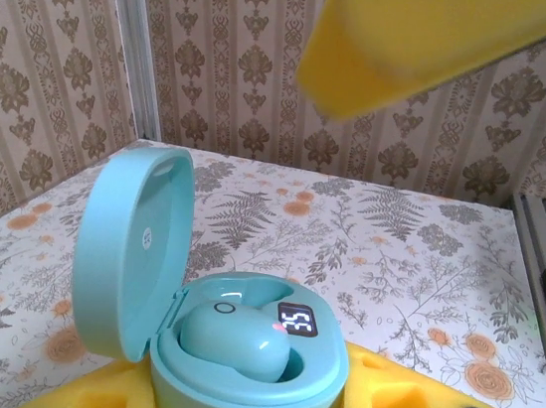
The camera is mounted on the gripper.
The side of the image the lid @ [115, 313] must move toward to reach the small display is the right.
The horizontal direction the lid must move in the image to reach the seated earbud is right.
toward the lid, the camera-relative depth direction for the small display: closer
